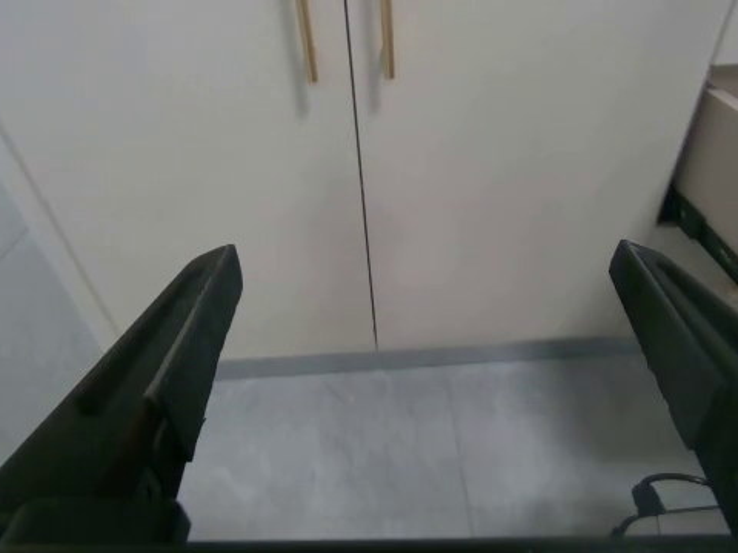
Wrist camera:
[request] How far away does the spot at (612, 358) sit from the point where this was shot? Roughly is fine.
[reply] 93cm.
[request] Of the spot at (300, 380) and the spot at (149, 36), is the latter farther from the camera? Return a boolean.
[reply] False
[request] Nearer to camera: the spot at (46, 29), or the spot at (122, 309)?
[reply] The spot at (46, 29).
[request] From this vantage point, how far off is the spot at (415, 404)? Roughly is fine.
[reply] 90cm.
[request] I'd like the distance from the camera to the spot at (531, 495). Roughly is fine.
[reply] 75cm.
